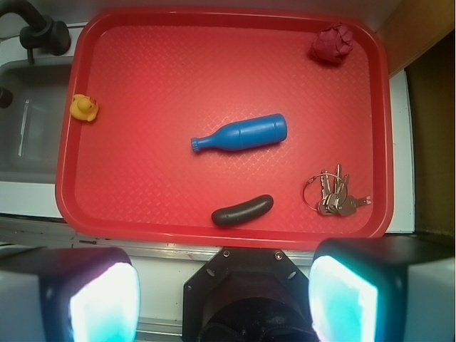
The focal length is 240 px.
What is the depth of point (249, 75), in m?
0.305
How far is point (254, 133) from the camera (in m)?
0.275
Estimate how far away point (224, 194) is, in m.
0.290
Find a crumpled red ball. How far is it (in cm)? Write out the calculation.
Location: (332, 44)
Edges: (319, 61), (347, 27)
Span in pixels = √((347 - 319)² + (61 - 27)²) = 44 px
True span ≈ 5.1 cm
Depth = focal length · true span / span in pixels = 240 · 5.1 / 44 = 27.8 cm
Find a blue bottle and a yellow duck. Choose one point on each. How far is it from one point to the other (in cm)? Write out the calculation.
Blue bottle: pixel (241, 134), depth ≈ 27.4 cm
Yellow duck: pixel (84, 107), depth ≈ 28.4 cm
Offset in the image plane ≈ 19.6 cm
Depth offset = 28.4 - 27.4 = 1.0 cm
Distance = √(offset in the image plane² + depth offset²) = √(19.6² + 1.0²) = 19.6 cm
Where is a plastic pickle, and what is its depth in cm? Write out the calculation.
Location: (242, 210)
Edges: (213, 222), (273, 202)
Span in pixels = √((273 - 213)² + (222 - 202)²) = 63 px
True span ≈ 7.3 cm
Depth = focal length · true span / span in pixels = 240 · 7.3 / 63 = 27.8 cm
